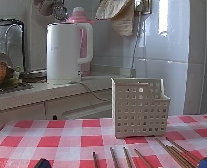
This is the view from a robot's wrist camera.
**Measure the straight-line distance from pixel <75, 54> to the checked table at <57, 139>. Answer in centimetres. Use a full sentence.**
The actual distance between pixel <75, 54> and the checked table at <57, 139> is close to 37.9cm.

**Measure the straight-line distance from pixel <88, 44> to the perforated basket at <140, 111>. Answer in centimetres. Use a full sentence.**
The actual distance between pixel <88, 44> and the perforated basket at <140, 111> is close to 38.8cm.

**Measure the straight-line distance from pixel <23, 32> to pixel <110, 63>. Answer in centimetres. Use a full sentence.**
The actual distance between pixel <23, 32> and pixel <110, 63> is close to 59.5cm.

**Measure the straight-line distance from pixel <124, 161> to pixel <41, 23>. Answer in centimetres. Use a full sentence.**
The actual distance between pixel <124, 161> and pixel <41, 23> is close to 92.7cm.

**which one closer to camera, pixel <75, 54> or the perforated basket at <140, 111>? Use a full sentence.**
Of the perforated basket at <140, 111> and pixel <75, 54>, the one nearer the lens is the perforated basket at <140, 111>.

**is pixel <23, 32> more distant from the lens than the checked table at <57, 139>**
yes

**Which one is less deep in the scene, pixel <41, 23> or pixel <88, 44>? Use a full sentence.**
When pixel <41, 23> and pixel <88, 44> are compared by distance to the camera, the closer is pixel <88, 44>.

